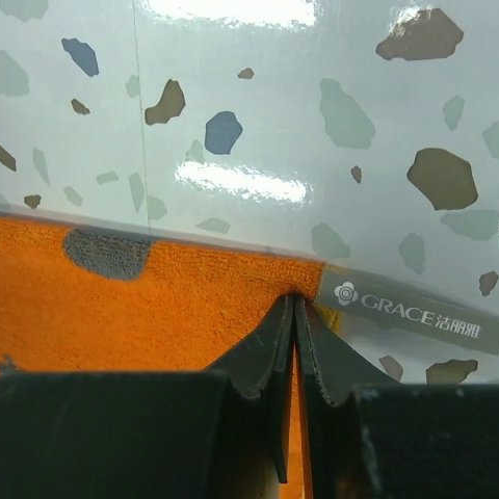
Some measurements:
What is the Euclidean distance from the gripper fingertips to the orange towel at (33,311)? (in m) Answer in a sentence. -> Distance is 0.13 meters.
